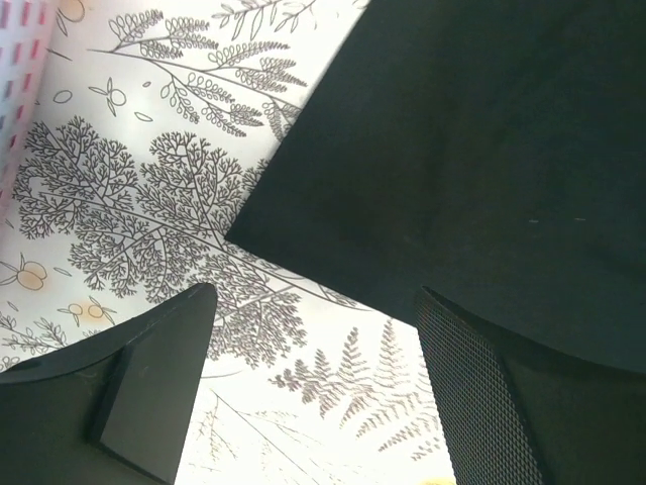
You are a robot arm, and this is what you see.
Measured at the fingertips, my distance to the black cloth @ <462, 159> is 8.0 centimetres.
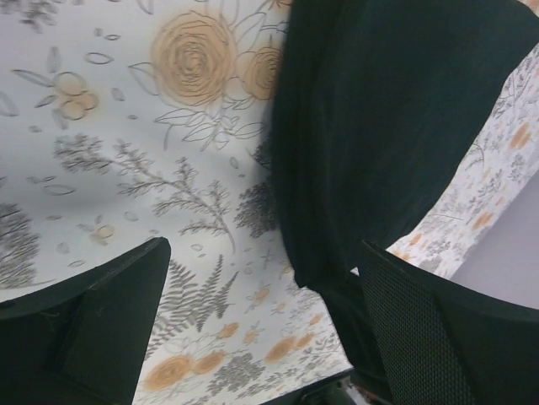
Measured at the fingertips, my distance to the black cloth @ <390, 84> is 13.8 centimetres.
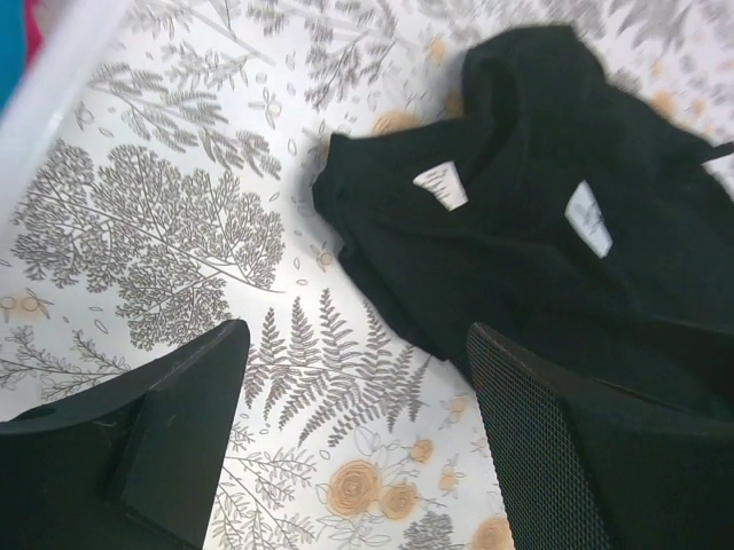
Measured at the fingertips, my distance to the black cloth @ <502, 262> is 19.9 centimetres.
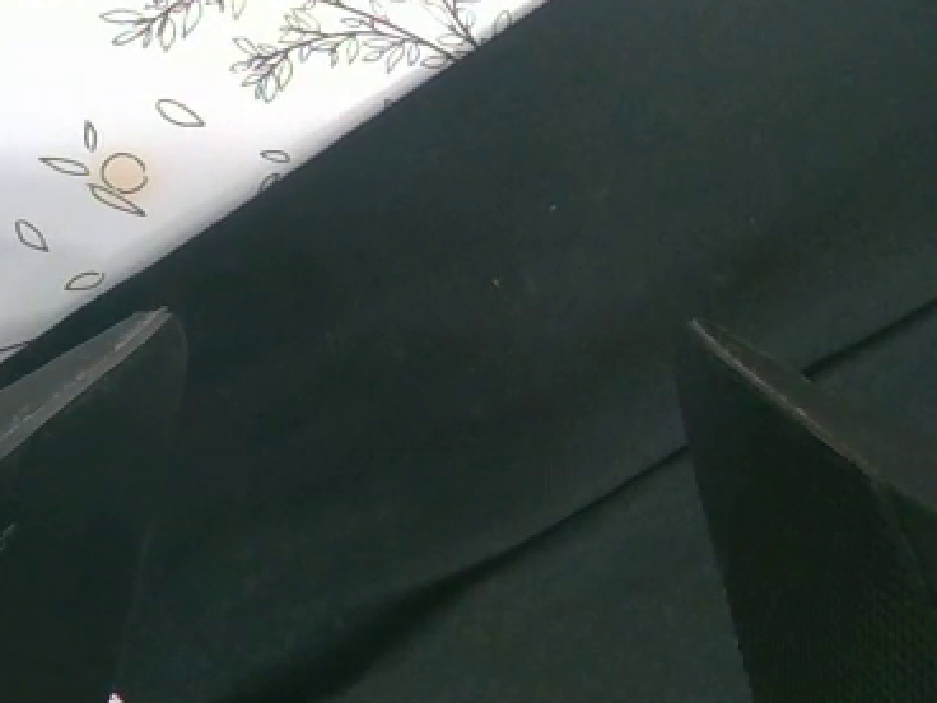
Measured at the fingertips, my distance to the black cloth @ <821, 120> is 9.5 centimetres.
